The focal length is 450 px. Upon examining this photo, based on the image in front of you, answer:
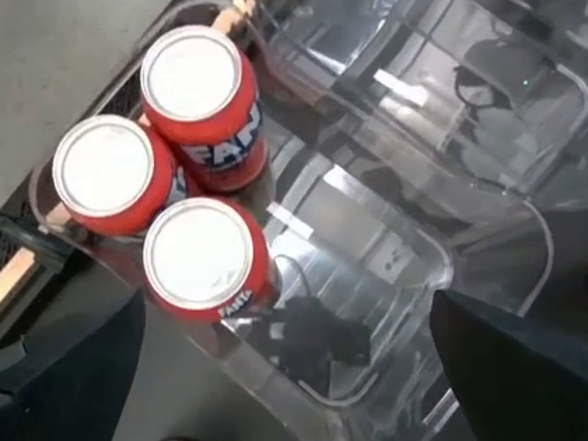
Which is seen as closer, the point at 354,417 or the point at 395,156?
the point at 354,417

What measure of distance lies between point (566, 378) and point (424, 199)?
0.293m

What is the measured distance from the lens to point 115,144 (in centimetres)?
23.1

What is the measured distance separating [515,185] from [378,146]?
105 mm

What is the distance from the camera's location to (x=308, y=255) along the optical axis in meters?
0.349

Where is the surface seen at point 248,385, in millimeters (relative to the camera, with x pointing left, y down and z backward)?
(34, 122, -330)

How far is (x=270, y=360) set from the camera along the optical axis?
33.3cm

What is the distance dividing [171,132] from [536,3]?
1.055ft

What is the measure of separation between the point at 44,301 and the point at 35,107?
46.22 inches

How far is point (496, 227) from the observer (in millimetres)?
282

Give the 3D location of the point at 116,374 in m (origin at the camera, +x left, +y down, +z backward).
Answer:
(0.035, 0.031, -0.086)

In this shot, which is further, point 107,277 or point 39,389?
point 107,277

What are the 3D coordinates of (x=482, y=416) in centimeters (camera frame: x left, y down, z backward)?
(-3.6, 3.8, -9.0)

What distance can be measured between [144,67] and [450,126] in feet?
0.780

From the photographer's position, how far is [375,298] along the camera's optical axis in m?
0.342

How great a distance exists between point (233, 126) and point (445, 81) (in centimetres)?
20.6

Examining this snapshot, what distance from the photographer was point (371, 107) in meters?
0.370

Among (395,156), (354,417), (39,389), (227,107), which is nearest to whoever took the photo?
(39,389)

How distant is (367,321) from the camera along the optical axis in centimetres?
33.9

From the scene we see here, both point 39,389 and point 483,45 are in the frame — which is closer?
point 39,389

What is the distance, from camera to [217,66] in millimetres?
240

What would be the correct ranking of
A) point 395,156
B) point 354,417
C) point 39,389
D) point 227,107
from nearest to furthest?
point 39,389
point 227,107
point 354,417
point 395,156

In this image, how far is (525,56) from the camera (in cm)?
37.6
